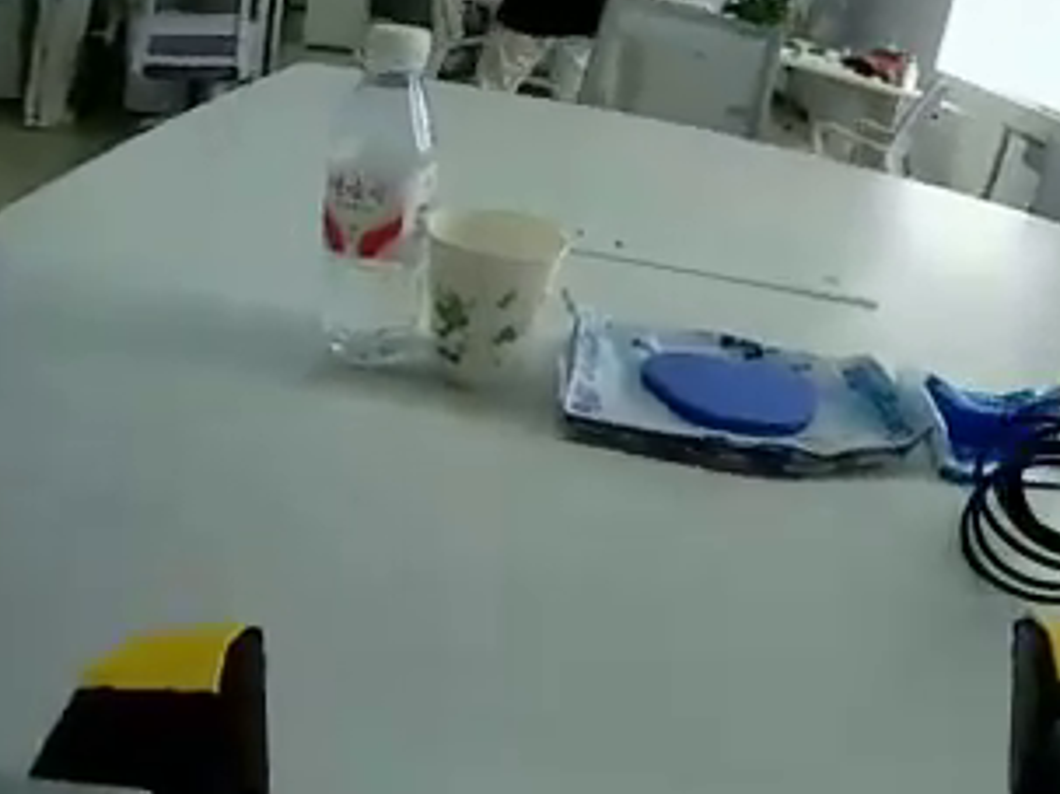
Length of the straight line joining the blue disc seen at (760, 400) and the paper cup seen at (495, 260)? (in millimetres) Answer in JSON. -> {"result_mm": 173}
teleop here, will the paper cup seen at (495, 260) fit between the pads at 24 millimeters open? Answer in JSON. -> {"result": false}
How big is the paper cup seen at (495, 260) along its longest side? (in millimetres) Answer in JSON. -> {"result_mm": 90}
